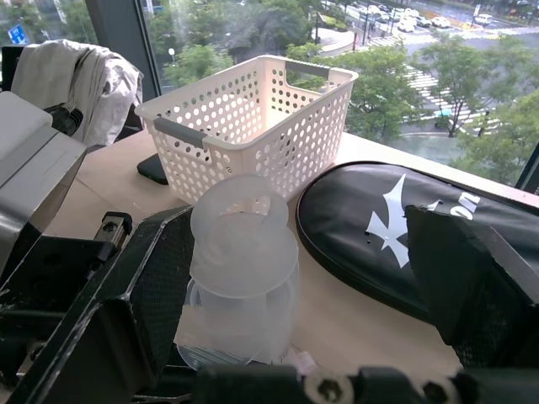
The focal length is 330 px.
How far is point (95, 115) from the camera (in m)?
0.767
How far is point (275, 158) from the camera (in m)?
0.351
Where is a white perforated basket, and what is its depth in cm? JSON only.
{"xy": [240, 121], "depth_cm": 49.0}
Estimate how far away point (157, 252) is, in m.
0.071
